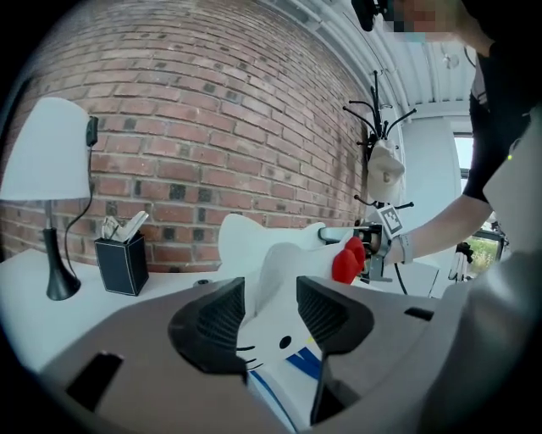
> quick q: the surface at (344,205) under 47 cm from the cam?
No
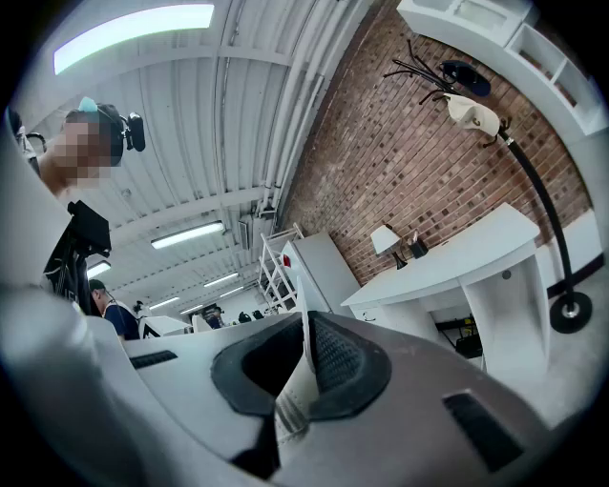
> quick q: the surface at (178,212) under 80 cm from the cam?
No
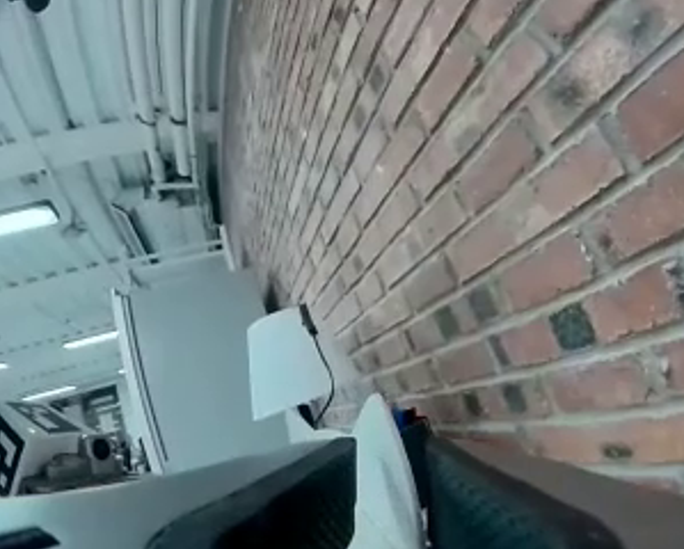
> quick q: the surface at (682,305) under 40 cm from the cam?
Yes
